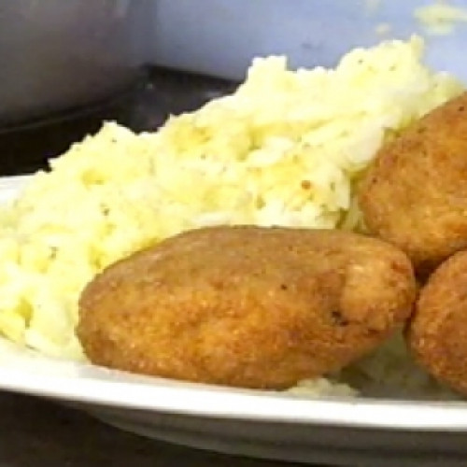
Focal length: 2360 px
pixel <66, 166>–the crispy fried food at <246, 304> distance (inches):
4
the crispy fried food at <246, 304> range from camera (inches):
24
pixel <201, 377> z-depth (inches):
24
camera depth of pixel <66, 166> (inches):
28
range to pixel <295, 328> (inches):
24
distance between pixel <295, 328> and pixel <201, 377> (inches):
1
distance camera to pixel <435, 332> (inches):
24
